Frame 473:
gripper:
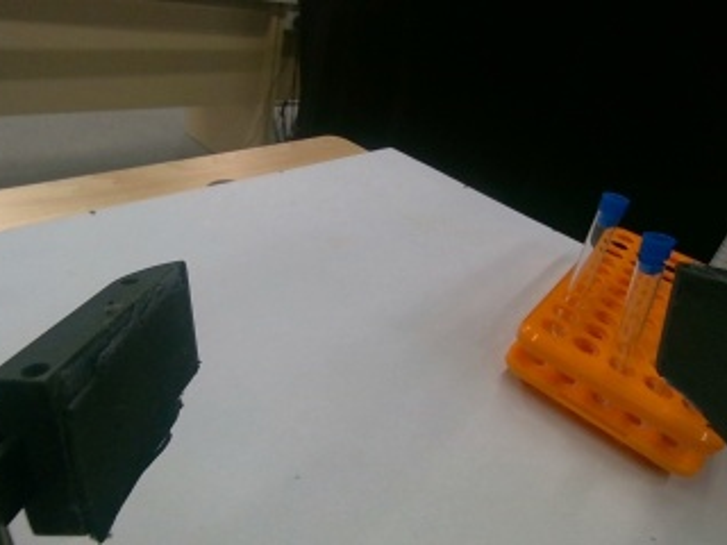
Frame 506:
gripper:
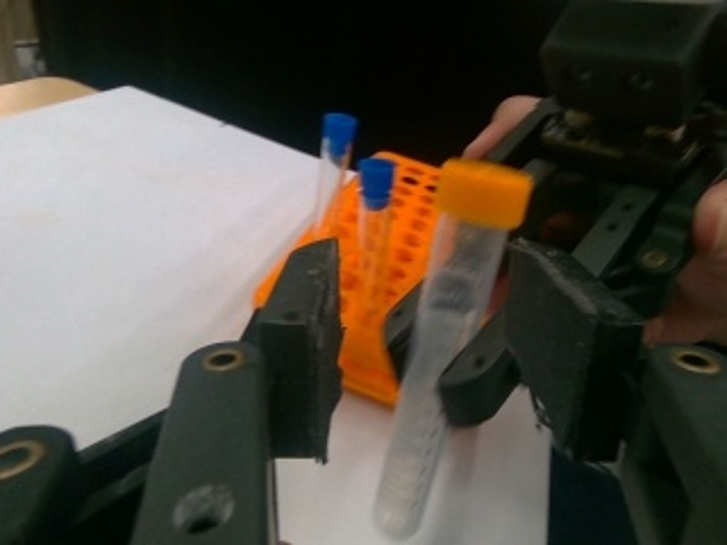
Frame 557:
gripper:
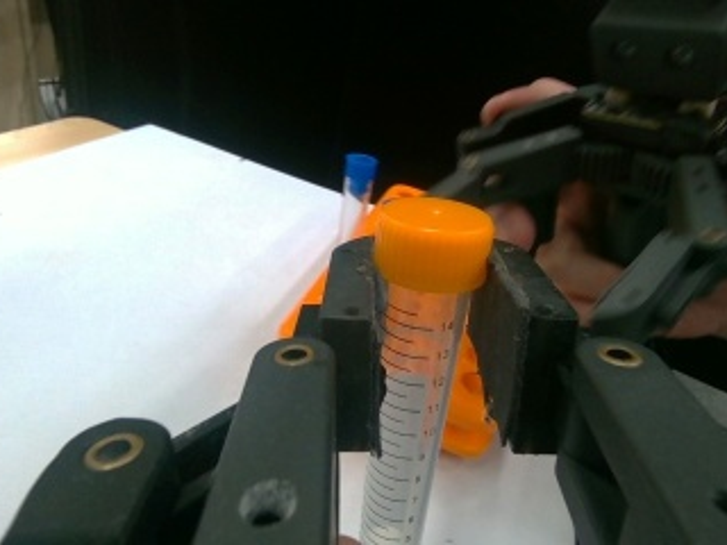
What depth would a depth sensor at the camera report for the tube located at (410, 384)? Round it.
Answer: 10 centimetres or so.
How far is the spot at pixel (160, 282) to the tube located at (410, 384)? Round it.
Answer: It comes to 28 centimetres.
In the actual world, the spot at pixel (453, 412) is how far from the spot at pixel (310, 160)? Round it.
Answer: Around 107 centimetres.
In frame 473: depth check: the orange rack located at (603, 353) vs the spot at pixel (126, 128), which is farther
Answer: The spot at pixel (126, 128) is the more distant one.
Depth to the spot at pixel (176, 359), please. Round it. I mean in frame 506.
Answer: 27 centimetres or so.
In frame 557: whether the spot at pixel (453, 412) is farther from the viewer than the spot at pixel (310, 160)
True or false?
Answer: false
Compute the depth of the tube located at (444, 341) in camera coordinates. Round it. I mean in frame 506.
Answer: I'd estimate 12 centimetres.
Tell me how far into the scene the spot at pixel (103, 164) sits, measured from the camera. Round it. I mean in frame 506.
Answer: That's 41 centimetres.
